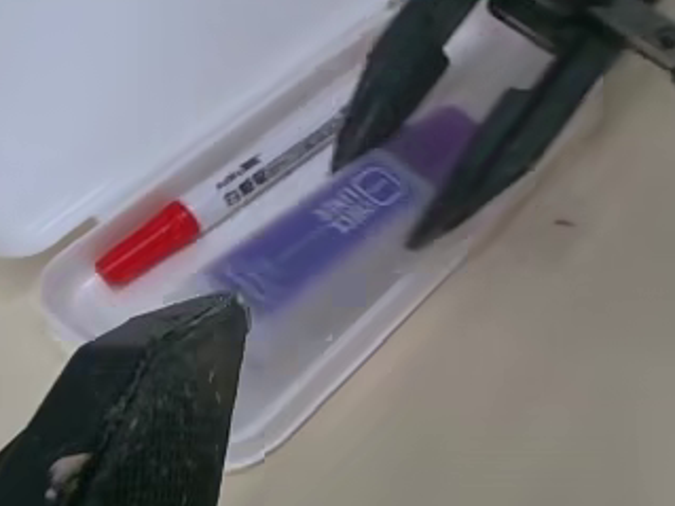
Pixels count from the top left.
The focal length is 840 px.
point-to-point distance point 77,399–the red marker @ 183,225:
20.1cm
point 212,106 camera distance:
28.8cm
the red marker @ 183,225 distance from viewpoint:
27.2cm
